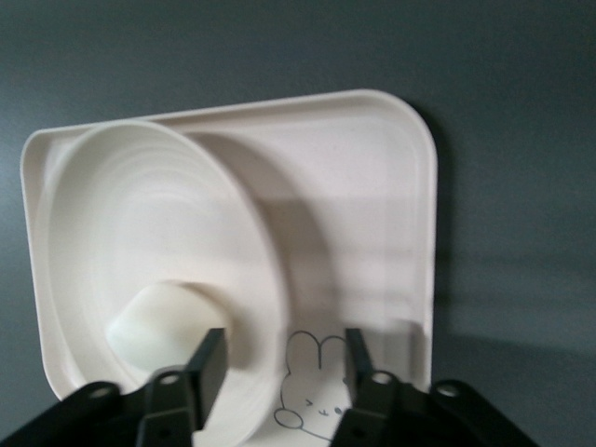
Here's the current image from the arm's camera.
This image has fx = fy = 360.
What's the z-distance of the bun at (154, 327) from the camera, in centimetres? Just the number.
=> 21
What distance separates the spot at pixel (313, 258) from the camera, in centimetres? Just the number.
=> 19
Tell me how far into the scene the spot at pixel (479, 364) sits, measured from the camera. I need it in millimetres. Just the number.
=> 168
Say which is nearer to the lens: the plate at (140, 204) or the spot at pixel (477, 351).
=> spot at pixel (477, 351)
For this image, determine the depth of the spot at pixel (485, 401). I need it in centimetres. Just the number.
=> 10
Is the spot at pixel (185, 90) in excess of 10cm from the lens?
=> yes
